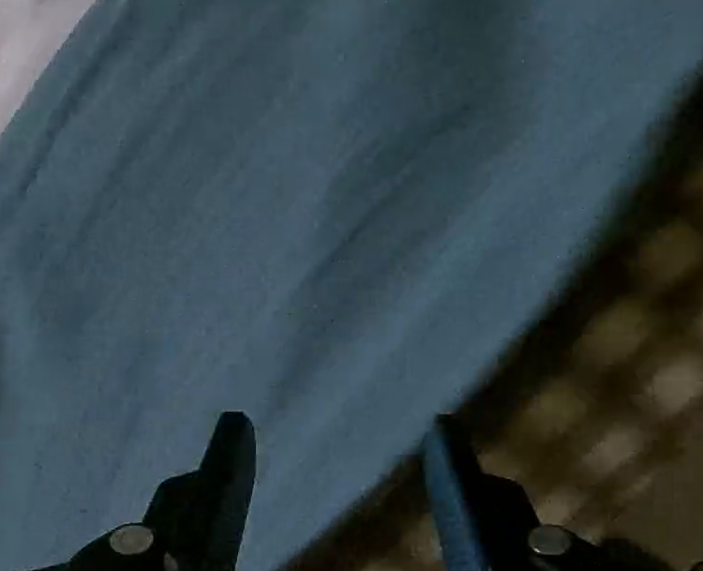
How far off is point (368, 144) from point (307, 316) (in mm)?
56

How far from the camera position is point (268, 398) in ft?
0.59

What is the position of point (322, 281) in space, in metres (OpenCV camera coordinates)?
(-0.009, -0.001, 0.175)

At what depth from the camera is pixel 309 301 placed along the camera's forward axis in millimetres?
177

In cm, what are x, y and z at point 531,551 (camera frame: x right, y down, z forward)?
(2.7, 4.0, 7.7)

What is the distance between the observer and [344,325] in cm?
17.4

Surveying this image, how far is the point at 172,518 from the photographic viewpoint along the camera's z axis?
0.279 feet

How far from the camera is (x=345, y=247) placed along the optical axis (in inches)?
6.81

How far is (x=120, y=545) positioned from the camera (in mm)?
74

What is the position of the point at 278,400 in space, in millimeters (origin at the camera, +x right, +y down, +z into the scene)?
(-23, 37, 179)

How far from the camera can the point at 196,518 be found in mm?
86

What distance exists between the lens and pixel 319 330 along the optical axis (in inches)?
6.94

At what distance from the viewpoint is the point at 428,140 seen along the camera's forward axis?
166 millimetres
